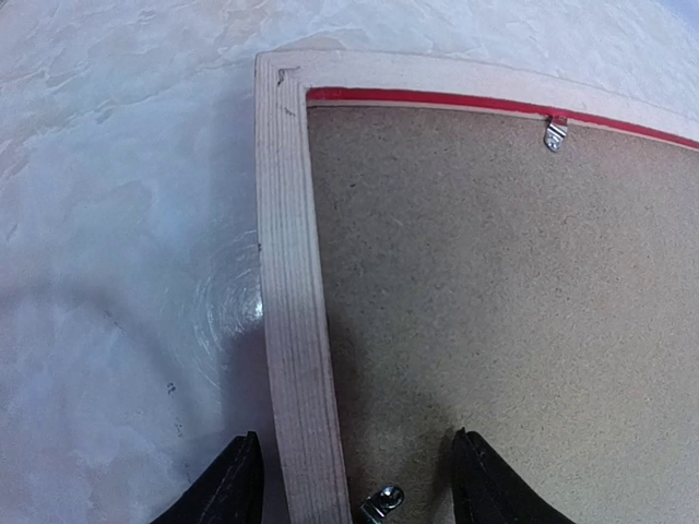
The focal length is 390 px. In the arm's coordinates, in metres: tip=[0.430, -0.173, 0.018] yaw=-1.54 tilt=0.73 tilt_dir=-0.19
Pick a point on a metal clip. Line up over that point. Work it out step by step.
Metal clip: pixel (556, 133)
Going straight down, the gripper lands at: (352, 450)
Gap right in the image ≈ 0.083 m
Gap up in the image ≈ 0.106 m
Image right, in the arm's axes = (cos(yaw), sin(yaw)) = (cos(-1.54), sin(-1.54)) = (0.031, -1.000)
Image up, in the arm's axes = (-sin(yaw), cos(yaw)) = (1.000, 0.031)
Move = gap right · image right + gap up · image up = 0.083 · (0.031, -1.000) + 0.106 · (1.000, 0.031) = (0.109, -0.080) m
Target = tip + move = (0.430, -0.173) + (0.109, -0.080) = (0.539, -0.253) m
Length of the move = √(0.109² + (-0.080)²) = 0.135 m
Lined up to begin with (within 0.02 m)? 0.135 ≥ 0.02, so no
